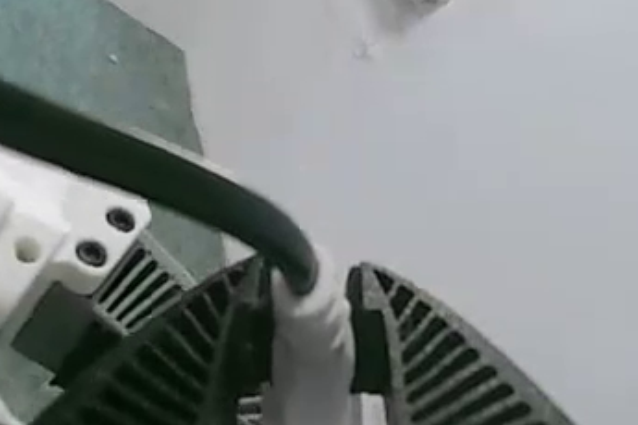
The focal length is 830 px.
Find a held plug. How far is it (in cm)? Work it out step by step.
Position in the image: (307, 396)
Edge pixels: (272, 360), (354, 360)
Span in pixels = 354 - 272 = 82 px
True span ~ 1.1 cm
Distance = focal length * true span / span in pixels = 830 * 1.1 / 82 = 11.1 cm
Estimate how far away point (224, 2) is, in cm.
81.8
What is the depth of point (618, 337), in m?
0.53
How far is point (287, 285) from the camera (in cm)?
11.3
